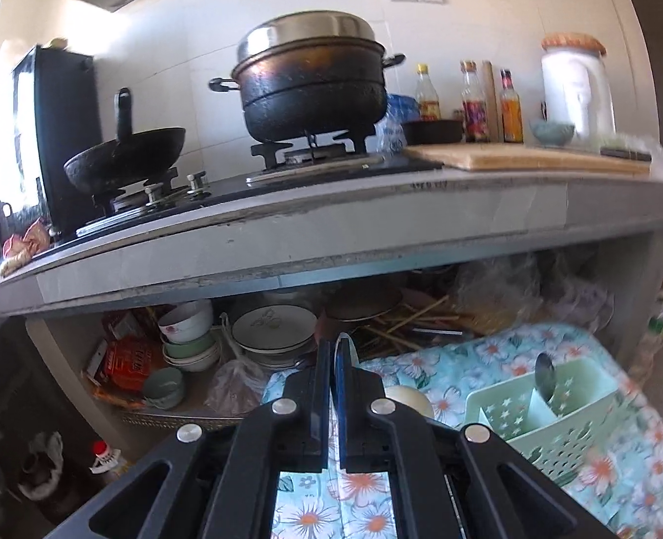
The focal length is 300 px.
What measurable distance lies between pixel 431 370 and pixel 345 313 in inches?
9.74

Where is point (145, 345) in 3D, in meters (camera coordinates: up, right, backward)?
(-0.207, -0.512, -0.699)

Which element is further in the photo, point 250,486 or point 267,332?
point 267,332

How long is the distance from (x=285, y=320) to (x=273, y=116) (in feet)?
1.525

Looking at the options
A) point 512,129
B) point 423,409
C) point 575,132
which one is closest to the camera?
point 423,409

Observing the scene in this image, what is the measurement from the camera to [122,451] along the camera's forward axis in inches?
21.82

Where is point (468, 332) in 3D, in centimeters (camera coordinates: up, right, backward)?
(-11.4, 24.6, -49.7)

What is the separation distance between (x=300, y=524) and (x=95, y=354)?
0.644 metres

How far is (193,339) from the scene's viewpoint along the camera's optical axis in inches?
25.53

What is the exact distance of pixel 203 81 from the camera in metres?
0.715

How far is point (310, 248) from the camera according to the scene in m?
0.310

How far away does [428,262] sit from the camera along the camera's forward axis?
1.208 feet

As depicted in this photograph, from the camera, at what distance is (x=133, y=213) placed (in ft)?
1.382

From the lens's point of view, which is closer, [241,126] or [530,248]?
[530,248]

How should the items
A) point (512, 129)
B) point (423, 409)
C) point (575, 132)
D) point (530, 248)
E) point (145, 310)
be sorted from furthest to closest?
point (145, 310) > point (512, 129) > point (575, 132) > point (530, 248) > point (423, 409)

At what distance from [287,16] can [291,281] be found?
1.383 feet

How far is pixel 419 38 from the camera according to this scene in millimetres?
658

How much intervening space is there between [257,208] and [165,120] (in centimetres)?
75.3

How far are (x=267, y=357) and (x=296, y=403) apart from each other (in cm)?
55.4

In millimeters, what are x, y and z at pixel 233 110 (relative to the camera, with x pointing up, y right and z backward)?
(458, -285, -756)

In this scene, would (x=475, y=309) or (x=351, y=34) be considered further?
(x=475, y=309)

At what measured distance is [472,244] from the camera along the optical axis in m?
0.312

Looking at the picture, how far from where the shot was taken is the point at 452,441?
0.067m
